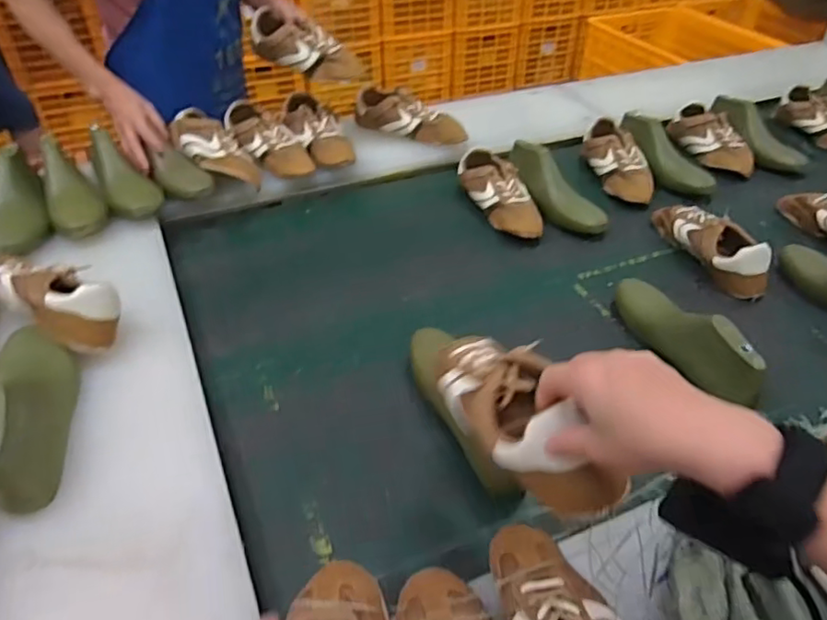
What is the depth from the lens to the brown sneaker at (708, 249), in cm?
103.6
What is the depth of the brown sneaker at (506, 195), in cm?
115.6
